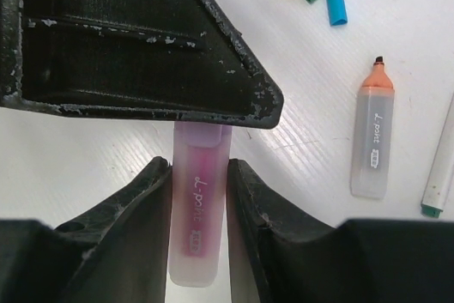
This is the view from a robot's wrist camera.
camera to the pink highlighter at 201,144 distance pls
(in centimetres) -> 13.1 centimetres
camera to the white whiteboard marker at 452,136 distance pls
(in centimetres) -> 23.3 centimetres
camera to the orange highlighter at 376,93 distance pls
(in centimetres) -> 23.8 centimetres
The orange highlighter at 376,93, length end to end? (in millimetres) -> 102 millimetres
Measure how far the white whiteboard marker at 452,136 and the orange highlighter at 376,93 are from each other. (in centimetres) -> 6.0 centimetres
